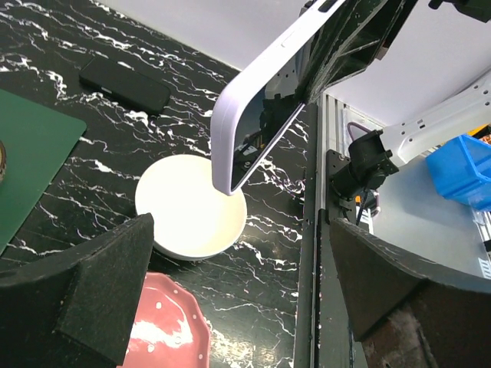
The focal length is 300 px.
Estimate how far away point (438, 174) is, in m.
0.813
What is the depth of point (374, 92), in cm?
80.5
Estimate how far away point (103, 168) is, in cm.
45.7
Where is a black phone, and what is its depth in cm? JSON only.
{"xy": [132, 88], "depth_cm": 54.6}
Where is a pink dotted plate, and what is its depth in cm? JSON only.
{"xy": [171, 331], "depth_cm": 37.6}
